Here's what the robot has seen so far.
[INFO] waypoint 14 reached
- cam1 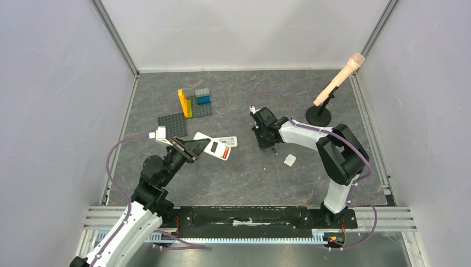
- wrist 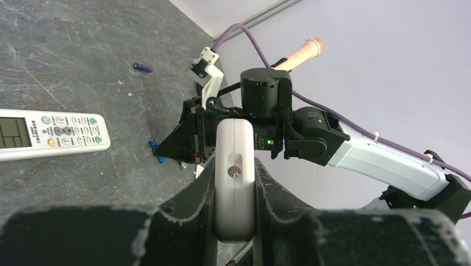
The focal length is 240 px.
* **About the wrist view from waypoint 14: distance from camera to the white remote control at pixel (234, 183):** 97 mm
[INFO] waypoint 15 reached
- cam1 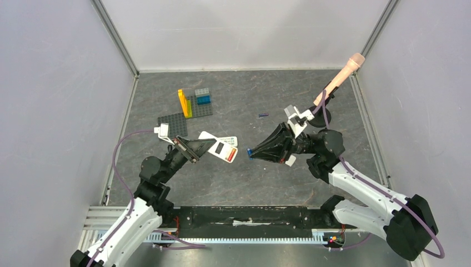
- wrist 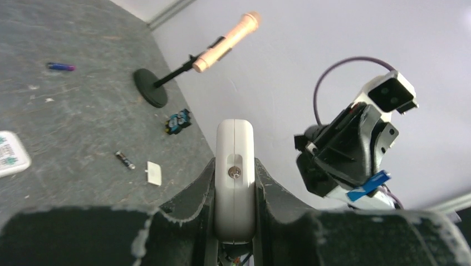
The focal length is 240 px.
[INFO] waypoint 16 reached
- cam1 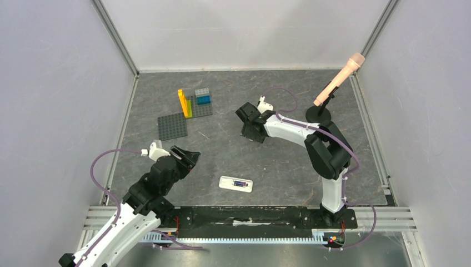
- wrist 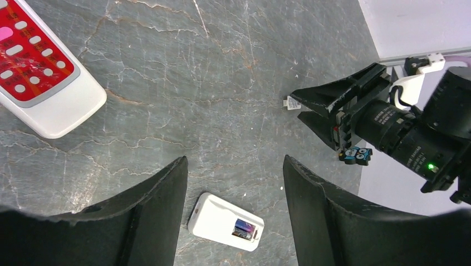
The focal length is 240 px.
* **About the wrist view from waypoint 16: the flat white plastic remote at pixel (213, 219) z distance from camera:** 279 mm
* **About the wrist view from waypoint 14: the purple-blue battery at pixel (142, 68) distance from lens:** 461 mm
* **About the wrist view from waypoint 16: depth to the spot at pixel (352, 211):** 70 mm
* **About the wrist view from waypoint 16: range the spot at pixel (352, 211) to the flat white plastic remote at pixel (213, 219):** 231 mm
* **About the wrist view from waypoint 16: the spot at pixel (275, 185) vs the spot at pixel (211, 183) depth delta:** 105 mm
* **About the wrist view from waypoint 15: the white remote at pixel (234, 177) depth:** 99 mm
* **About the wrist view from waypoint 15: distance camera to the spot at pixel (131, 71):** 615 mm
